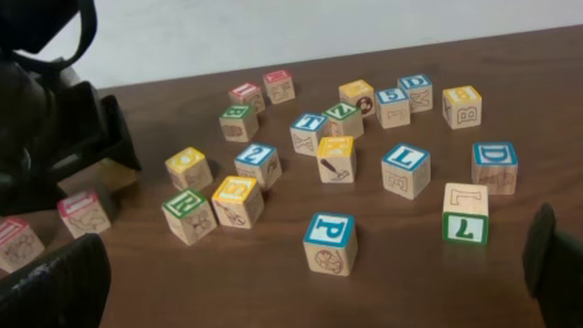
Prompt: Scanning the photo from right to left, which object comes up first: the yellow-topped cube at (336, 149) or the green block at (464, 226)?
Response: the green block

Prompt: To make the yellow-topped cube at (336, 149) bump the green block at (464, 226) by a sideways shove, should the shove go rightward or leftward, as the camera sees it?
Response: rightward

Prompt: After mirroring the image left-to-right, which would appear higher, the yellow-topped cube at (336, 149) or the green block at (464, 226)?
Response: the yellow-topped cube

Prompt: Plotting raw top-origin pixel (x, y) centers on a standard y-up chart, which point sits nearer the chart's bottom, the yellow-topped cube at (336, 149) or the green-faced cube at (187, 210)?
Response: the yellow-topped cube

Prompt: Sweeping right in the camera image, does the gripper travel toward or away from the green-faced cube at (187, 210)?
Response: away from

